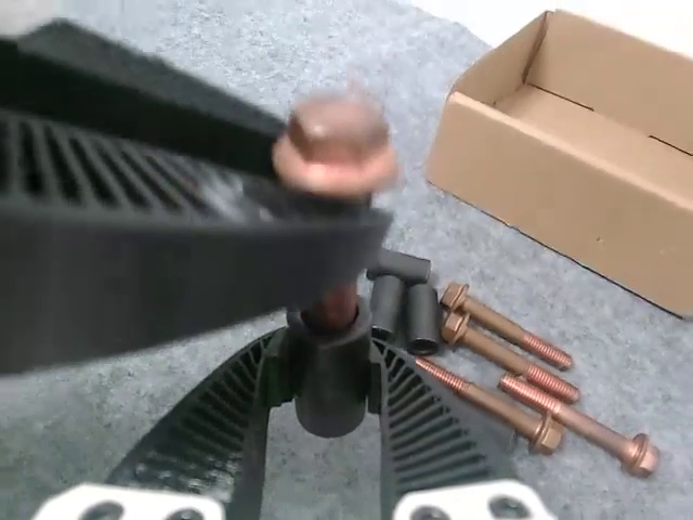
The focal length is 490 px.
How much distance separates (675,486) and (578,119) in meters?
0.29

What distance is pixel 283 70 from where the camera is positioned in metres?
0.41

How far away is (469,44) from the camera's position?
477 mm

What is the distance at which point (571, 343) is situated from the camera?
0.899ft

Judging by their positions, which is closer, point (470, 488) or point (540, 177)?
point (470, 488)

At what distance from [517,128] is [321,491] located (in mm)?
216

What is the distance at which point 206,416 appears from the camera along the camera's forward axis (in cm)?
9.4

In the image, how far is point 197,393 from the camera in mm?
98

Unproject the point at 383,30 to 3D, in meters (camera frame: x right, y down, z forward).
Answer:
(0.026, -0.222, 0.473)

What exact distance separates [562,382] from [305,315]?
186 mm

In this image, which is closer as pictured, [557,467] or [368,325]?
[368,325]

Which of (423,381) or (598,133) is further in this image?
(598,133)

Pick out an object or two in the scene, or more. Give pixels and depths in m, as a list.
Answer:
- short black cylindrical sleeve (328, 394): 0.118 m

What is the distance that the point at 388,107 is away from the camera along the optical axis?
1.292ft

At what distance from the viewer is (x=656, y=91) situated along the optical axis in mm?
389

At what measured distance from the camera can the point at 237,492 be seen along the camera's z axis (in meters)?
0.08

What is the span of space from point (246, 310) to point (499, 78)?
0.37m

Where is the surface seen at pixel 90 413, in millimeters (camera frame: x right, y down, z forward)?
(-118, 68, 217)
